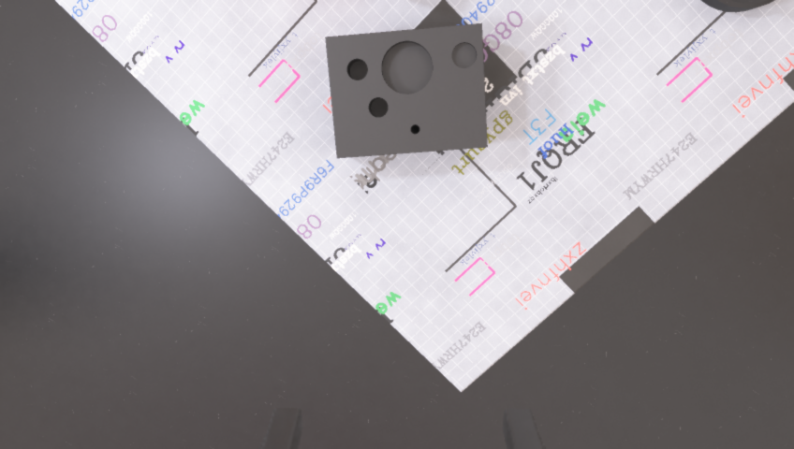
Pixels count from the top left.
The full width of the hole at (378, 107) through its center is 1.5 cm.
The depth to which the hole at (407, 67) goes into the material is 0.8 cm.
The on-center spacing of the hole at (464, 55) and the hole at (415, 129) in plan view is 6.7 cm.
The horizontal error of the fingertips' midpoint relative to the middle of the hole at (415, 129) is 7.5 cm.
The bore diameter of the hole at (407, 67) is 4.0 cm.
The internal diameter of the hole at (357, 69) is 1.6 cm.
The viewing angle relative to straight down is 11 degrees.
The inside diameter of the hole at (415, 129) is 0.7 cm.
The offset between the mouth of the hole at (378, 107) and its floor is 1.9 cm.
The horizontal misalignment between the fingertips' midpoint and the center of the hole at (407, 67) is 12.2 cm.
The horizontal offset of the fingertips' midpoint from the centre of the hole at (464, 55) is 13.5 cm.
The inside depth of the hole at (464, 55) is 0.4 cm.
